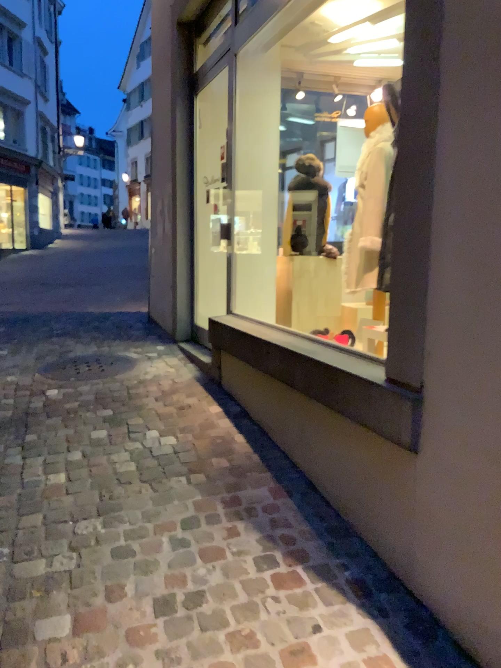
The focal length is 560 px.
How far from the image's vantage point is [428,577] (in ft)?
5.57

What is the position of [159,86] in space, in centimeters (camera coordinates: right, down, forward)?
(-80, -214, 496)

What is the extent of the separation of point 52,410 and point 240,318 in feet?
4.09

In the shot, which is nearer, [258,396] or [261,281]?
[258,396]

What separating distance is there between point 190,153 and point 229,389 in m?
2.20

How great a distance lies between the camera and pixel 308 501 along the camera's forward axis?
91.3 inches

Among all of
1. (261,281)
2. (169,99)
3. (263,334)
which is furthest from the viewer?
(169,99)

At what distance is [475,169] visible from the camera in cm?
145

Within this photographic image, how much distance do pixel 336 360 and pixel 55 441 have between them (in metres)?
1.58

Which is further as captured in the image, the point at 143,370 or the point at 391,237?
the point at 143,370

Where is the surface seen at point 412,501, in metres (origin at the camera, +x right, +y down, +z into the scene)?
(0.51, 0.55, 1.76)

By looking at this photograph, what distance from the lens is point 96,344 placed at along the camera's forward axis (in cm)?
481

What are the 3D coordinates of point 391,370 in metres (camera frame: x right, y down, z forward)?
(0.47, 0.15, 1.85)

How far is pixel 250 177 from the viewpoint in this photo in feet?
12.5

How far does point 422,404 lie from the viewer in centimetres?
169

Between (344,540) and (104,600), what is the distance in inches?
33.9

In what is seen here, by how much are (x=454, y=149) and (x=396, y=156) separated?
26 cm

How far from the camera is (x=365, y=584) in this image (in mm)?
1817

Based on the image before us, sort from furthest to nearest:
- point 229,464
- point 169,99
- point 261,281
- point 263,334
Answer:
point 169,99, point 261,281, point 263,334, point 229,464

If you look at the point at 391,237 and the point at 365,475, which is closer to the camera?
the point at 391,237

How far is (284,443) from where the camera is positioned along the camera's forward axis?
2730 mm

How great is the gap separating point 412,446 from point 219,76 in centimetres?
320

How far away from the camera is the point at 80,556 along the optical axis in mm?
1964
